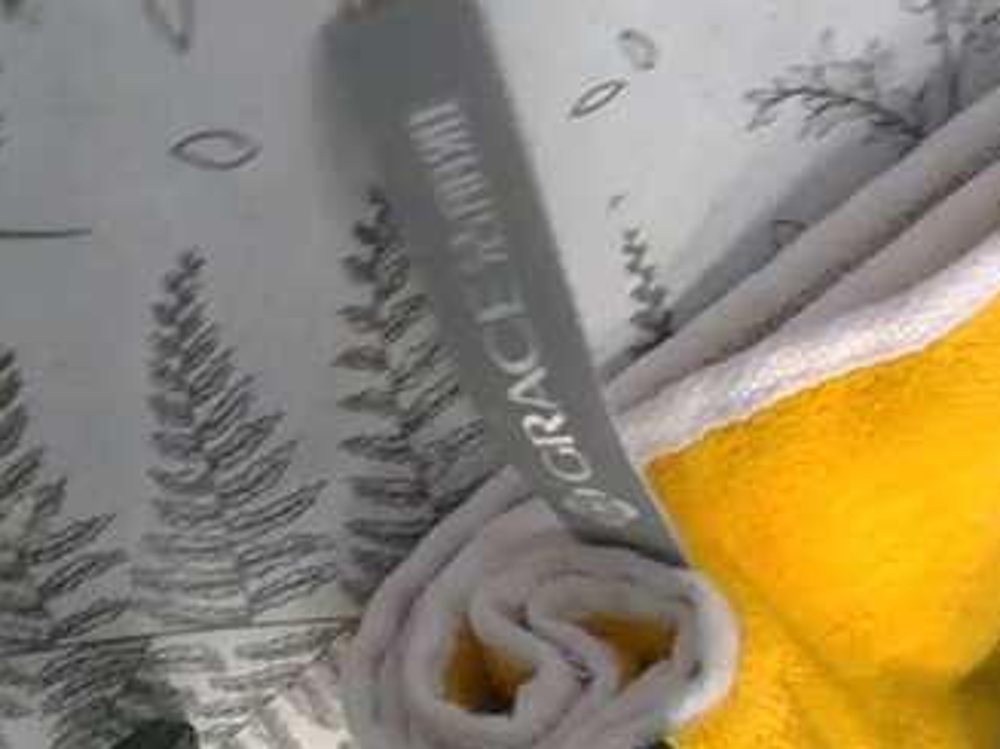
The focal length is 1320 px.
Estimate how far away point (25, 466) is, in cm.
11.8
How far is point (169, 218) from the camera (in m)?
0.109
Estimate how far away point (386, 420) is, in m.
0.134
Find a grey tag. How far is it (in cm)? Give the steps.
Location: (414, 59)
Opposite edges: (435, 319), (561, 273)
Size in the image = sqrt((561 - 435)**2 + (319 - 273)**2) = 134 px
True size ~ 1.2 cm
Depth = focal length * true size / size in the image = 1320 * 1.2 / 134 = 11.8 cm
